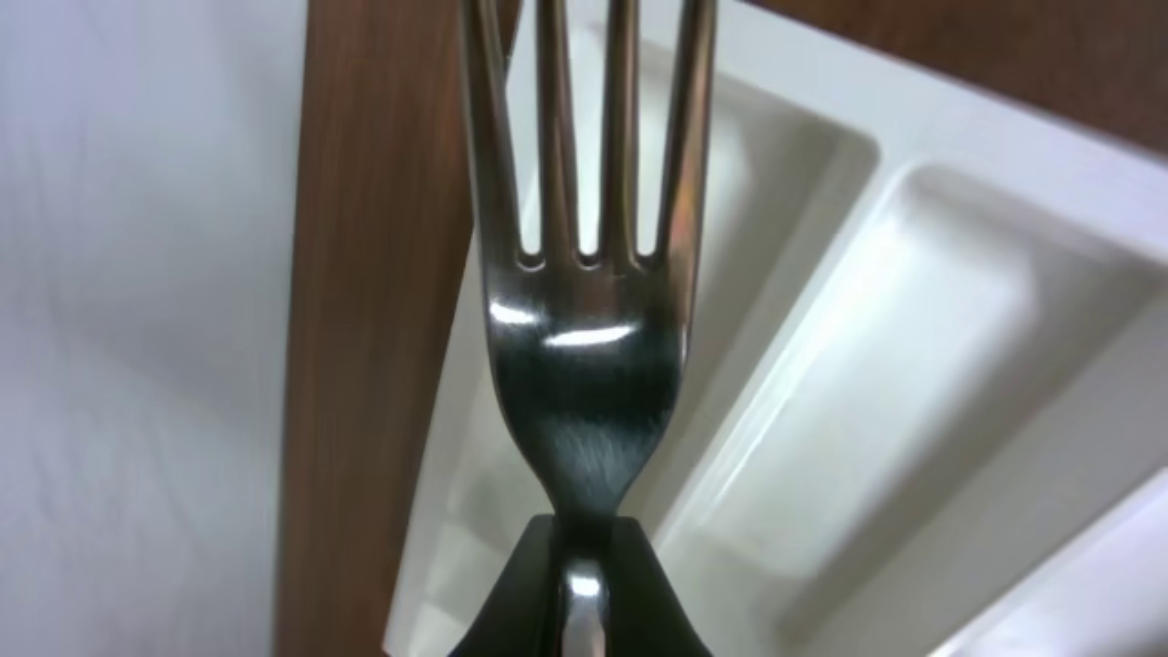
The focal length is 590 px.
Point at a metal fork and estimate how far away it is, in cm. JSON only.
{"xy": [590, 311], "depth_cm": 8.2}
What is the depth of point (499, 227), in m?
0.08
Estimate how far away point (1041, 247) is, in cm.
19.0
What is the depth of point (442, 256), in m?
0.31
